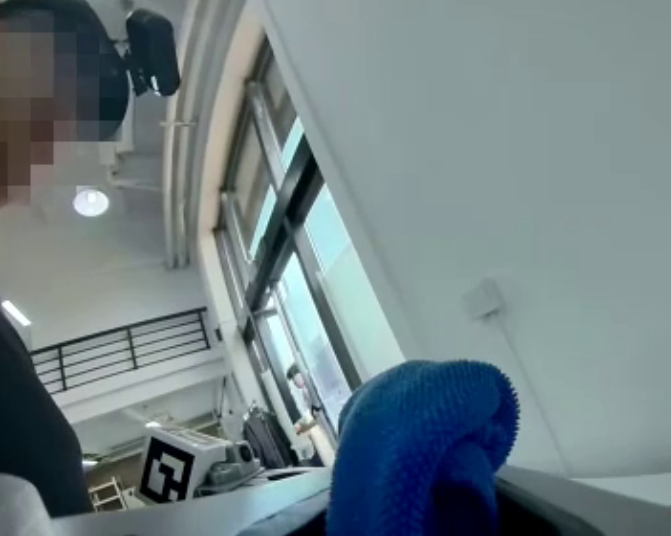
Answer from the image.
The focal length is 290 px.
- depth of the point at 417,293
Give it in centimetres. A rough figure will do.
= 84
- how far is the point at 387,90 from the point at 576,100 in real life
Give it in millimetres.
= 605
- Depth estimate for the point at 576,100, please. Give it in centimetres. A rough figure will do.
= 42
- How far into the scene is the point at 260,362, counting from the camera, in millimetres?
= 3831
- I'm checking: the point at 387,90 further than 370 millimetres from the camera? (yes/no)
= yes
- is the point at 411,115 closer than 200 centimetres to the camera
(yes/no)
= yes
